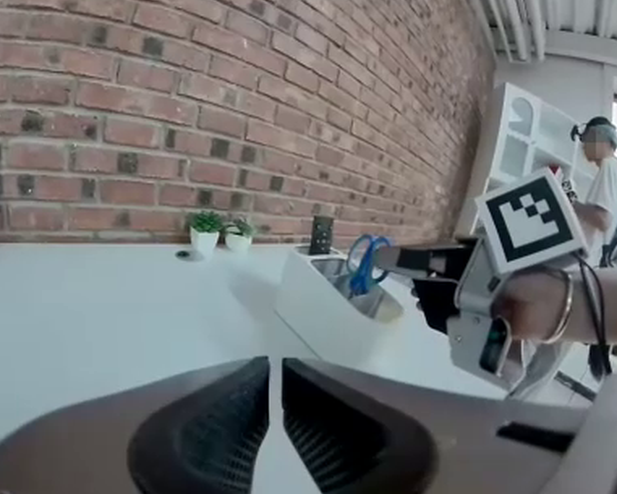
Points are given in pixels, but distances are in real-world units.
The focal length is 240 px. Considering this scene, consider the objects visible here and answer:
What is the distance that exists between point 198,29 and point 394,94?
2.532 ft

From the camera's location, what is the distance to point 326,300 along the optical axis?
0.29 meters

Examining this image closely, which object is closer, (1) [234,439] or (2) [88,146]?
(1) [234,439]

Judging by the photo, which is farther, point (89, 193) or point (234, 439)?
point (89, 193)

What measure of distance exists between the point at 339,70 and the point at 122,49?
58.8cm

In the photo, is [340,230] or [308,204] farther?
[340,230]

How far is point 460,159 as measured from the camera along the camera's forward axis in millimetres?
1659

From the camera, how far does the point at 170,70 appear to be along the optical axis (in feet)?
1.22

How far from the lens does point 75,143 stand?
30.7cm

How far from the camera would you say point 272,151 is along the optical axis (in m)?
0.61

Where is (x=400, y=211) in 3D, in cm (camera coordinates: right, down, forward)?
(47.7, -18.0, 123.6)

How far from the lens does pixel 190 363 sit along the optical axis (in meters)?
0.23

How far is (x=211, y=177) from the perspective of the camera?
523 millimetres

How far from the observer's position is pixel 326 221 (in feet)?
1.24

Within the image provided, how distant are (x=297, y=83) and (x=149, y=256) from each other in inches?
22.10

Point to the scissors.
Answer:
[368,263]

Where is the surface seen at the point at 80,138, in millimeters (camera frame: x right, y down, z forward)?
(-413, -200, 310)

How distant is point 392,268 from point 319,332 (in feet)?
0.39
